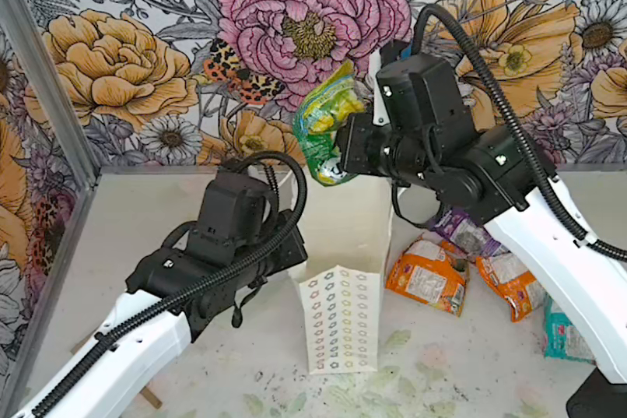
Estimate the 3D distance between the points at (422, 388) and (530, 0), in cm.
66.7
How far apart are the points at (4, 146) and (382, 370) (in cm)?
72.2
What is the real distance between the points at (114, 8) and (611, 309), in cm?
90.3
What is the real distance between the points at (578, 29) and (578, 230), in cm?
67.1
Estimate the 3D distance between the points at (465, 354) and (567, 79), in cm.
55.2
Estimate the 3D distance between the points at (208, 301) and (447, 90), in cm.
28.7
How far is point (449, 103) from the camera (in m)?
0.525
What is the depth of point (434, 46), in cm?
105.8
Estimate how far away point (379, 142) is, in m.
0.622
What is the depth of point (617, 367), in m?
0.499
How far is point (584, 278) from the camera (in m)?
0.491
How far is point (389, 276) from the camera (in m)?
1.035
